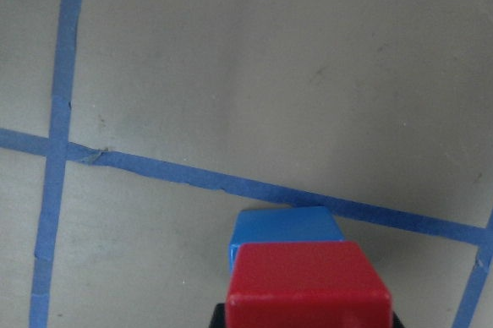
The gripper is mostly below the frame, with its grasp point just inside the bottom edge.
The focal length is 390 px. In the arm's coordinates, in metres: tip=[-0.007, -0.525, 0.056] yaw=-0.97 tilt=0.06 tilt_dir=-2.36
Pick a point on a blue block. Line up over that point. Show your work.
Blue block: at (298, 224)
Going straight down, the gripper lands at: (293, 271)
Offset right in the image ≈ 0.001 m
Offset up in the image ≈ 0.035 m
Image right, in the arm's axes = (cos(yaw), sin(yaw)) = (cos(-0.97), sin(-0.97)) = (0.565, -0.825)
Image up, in the arm's axes = (-sin(yaw), cos(yaw)) = (0.825, 0.565)
Move = offset right · image right + offset up · image up = 0.001 · (0.565, -0.825) + 0.035 · (0.825, 0.565) = (0.029, 0.019) m
New position = tip + move = (-0.007, -0.525) + (0.029, 0.019) = (0.022, -0.506) m
Distance to move = √(0.029² + 0.019²) = 0.035 m
Lined up already (within 0.02 m)? 0.035 ≥ 0.02, so no
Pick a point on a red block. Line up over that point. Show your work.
Red block: at (309, 314)
Going straight down, the gripper lands at: (293, 271)
Offset right in the image ≈ -0.001 m
Offset up in the image ≈ 0.025 m (measured in the arm's xy plane; from this camera angle, the point appears below the landing spot)
Image right, in the arm's axes = (cos(yaw), sin(yaw)) = (cos(-0.97), sin(-0.97)) = (0.565, -0.825)
Image up, in the arm's axes = (-sin(yaw), cos(yaw)) = (0.825, 0.565)
Move = offset right · image right + offset up · image up = -0.001 · (0.565, -0.825) + 0.025 · (0.825, 0.565) = (0.020, 0.015) m
New position = tip + move = (-0.007, -0.525) + (0.020, 0.015) = (0.013, -0.510) m
Distance to move = √(0.020² + 0.015²) = 0.025 m
Lined up already (within 0.02 m)? 0.025 ≥ 0.02, so no
